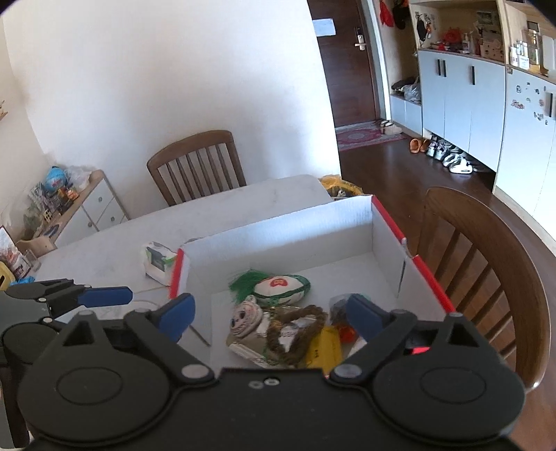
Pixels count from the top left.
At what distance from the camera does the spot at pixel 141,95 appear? 1006 mm
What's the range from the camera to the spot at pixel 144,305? 424 mm
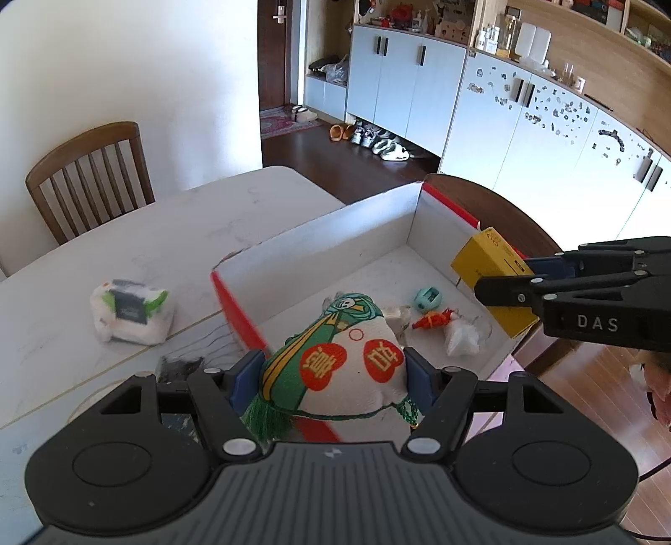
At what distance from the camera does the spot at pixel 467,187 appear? 557 mm
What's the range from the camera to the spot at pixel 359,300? 159 mm
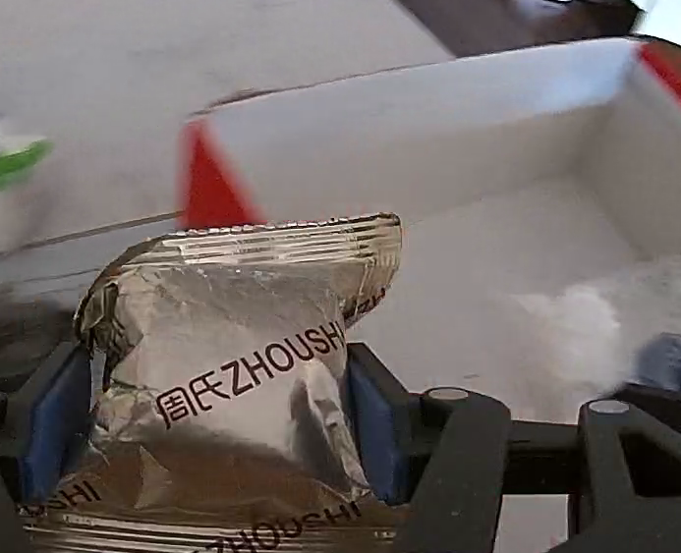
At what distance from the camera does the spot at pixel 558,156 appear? 448 mm
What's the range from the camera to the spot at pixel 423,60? 522 mm
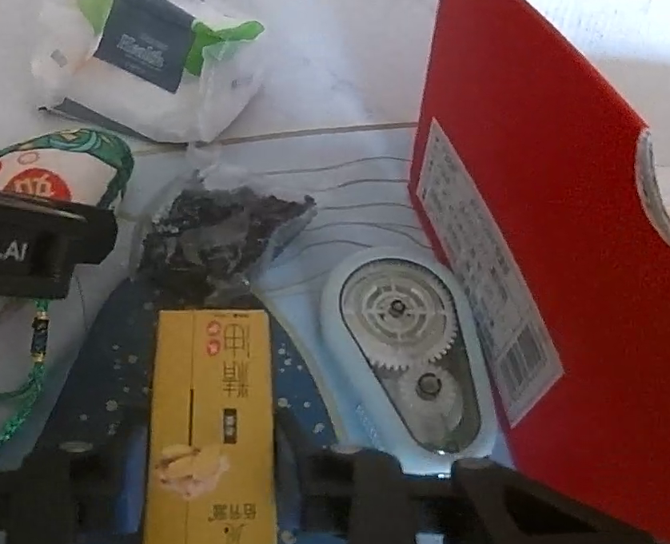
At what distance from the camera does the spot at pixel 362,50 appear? 305 mm
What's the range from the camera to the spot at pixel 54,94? 242 mm
